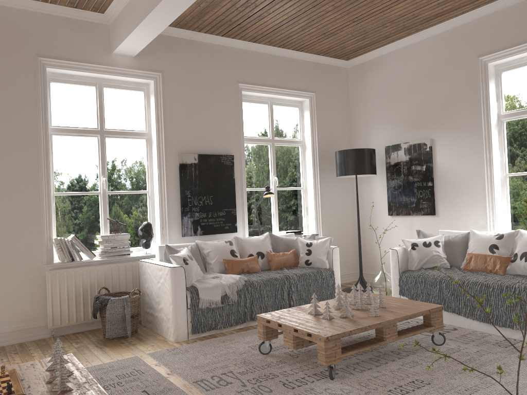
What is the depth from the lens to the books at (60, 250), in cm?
433.6
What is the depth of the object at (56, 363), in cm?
229.3
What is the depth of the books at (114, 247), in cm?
461.9
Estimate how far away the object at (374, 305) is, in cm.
323.8
